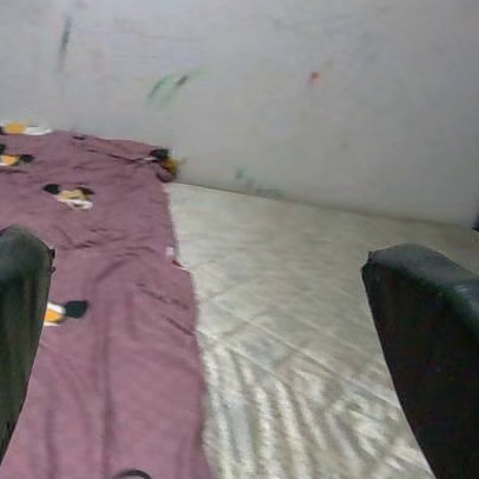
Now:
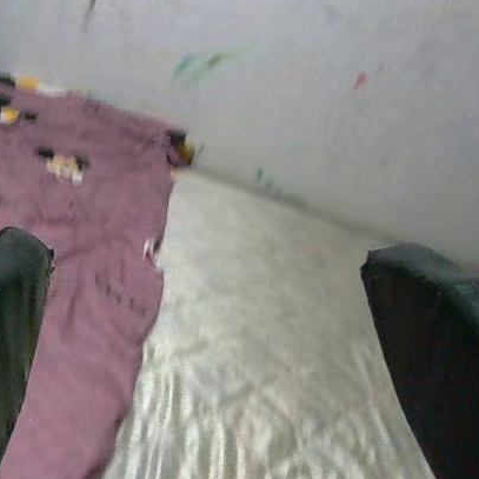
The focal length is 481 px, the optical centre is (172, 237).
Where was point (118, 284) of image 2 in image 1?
[156, 288]
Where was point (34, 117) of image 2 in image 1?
[31, 158]
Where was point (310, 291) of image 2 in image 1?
[312, 266]
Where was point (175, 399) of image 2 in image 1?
[237, 370]
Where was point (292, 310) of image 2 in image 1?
[303, 284]
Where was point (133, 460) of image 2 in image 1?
[221, 421]
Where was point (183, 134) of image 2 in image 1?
[165, 152]
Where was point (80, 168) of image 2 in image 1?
[87, 196]
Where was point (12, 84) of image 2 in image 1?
[0, 132]
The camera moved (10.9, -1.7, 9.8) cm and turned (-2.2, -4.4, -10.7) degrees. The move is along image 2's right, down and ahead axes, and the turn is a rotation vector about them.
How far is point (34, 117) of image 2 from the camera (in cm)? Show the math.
In image 1: (31, 158)
Lens distortion: small
Without the rotation = (31, 158) rotated by (2.2, 4.4, 10.7) degrees = (88, 119)
Disparity in x = 88 - 34 = 54 px
Pixels from centre = 88 - 172 = -84 px
Depth = (focal length × move right - pixels from centre × move ahead) / disparity = (481 × 10.9 - (-84) × 9.8) / 54 = (5242.9 - (-823.2)) / 54 = 6066.1 / 54 = 112.3 cm
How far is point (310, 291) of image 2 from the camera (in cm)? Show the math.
In image 1: (312, 266)
Lens distortion: small
Without the rotation = (312, 266) rotated by (2.2, 4.4, 10.7) degrees = (346, 278)
Disparity in x = 346 - 310 = 36 px
Pixels from centre = 346 - 172 = 174 px
Depth = (focal length × move right - pixels from centre × move ahead) / disparity = (481 × 10.9 - 174 × 9.8) / 36 = (5242.9 - 1705.2) / 36 = 3537.7 / 36 = 98.3 cm
